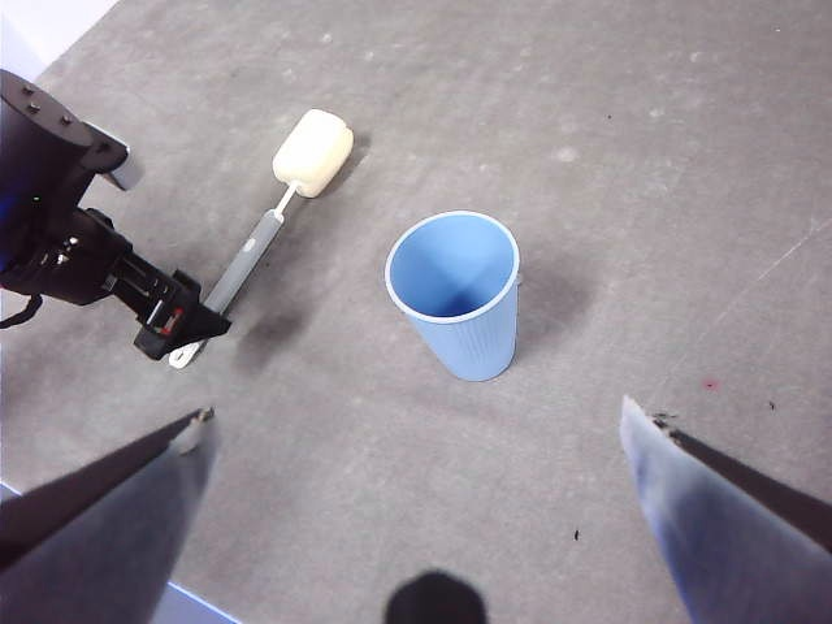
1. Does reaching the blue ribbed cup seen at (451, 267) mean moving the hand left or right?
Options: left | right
right
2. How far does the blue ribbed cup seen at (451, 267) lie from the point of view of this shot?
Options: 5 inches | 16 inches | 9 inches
16 inches
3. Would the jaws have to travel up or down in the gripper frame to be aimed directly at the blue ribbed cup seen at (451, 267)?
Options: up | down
down
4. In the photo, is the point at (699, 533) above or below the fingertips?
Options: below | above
below
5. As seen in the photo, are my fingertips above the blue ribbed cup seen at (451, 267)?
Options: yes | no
no
